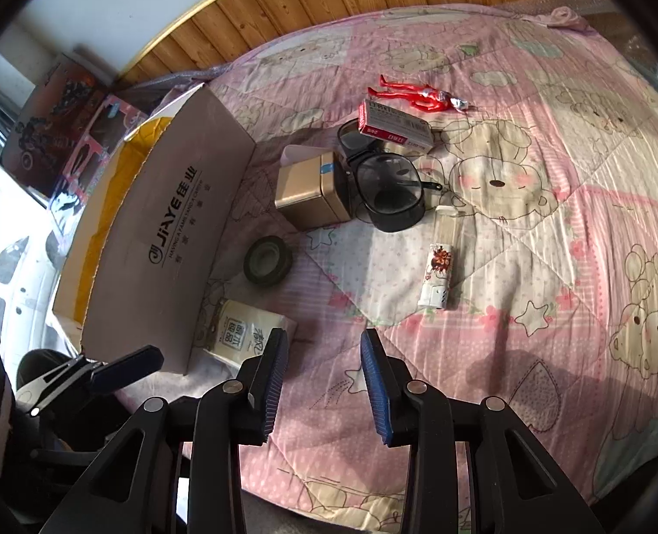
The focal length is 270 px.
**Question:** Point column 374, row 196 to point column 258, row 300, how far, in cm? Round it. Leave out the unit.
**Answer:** 14

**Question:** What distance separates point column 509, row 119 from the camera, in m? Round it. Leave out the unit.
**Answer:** 0.20

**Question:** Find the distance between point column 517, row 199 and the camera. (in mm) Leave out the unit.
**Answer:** 177

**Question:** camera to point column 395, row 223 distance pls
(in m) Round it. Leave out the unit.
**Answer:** 0.20

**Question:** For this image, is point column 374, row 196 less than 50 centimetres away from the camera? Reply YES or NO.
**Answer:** YES

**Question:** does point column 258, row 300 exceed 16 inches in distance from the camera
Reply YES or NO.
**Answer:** NO

